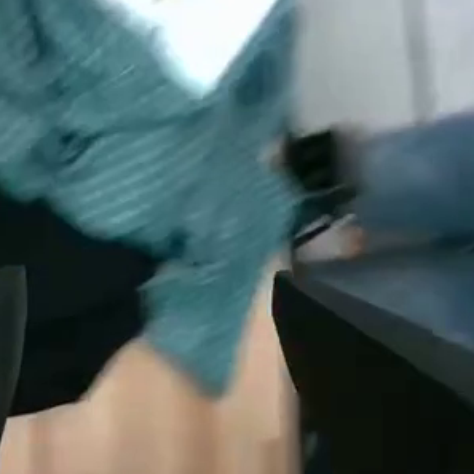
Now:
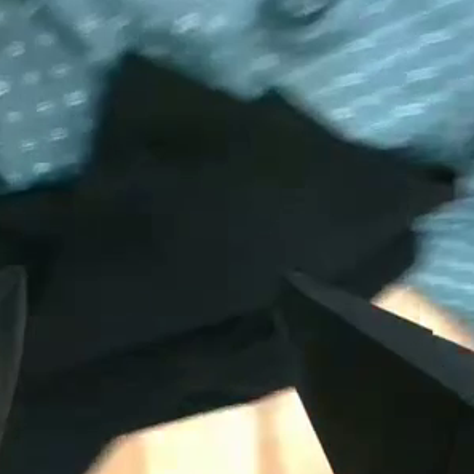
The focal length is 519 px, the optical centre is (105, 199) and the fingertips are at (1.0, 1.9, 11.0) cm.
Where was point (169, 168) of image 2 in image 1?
out of view
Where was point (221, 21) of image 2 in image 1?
[5, 158]
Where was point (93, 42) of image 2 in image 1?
out of view
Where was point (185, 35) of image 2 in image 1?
out of view
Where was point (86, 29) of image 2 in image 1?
out of view
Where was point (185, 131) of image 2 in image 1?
out of view
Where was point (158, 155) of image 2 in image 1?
out of view
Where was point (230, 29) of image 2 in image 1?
[11, 163]
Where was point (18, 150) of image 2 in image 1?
out of view
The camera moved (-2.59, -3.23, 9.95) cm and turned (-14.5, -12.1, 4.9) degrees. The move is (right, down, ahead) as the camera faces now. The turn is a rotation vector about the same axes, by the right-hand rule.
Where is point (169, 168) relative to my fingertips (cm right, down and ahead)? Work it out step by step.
Match in image 1: out of view, so can't triangulate
Depth by eye ≈ 13.0 cm
Right of the camera = (x − centre x) × depth ÷ focal length = (169 − 105) × 13.0 ÷ 519 = 1.6 cm
Down from the camera = (y − centre y) × depth ÷ focal length = (168 − 199) × 13.0 ÷ 519 = -0.8 cm
Offset = (right, down, depth) − fingertips = (1.6, -0.8, 13.0) − (1.0, 1.9, 11.0) = (0.6, -2.7, 2.0) cm
Between the fingers? no
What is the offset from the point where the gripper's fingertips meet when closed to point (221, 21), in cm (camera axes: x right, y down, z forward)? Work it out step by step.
Match in image 1: (5, 158)
Lens distortion: small
With the camera's turn undone = (5, 158) rotated by (14.5, 12.1, -4.9) degrees = (105, 26)
Shift in x = 105 − 221 = -116 px
Pixels from centre = 105 − 105 = 0 px
Depth = (focal length × move right − pixels from centre × move ahead) ÷ shift = (519 × (-2.59) − 0 × 9.95) ÷ (-116) = (-1344.21 − 0) ÷ (-116) = -1344.21 ÷ (-116) = 11.6 cm
Right of the camera = (x − centre x) × depth ÷ focal length = (221 − 105) × 11.6 ÷ 519 = 2.6 cm
Down from the camera = (y − centre y) × depth ÷ focal length = (21 − 199) × 11.6 ÷ 519 = -4.0 cm
Offset = (right, down, depth) − fingertips = (2.6, -4.0, 11.6) − (1.0, 1.9, 11.0) = (1.6, -5.9, 0.6) cm
Between the fingers? no
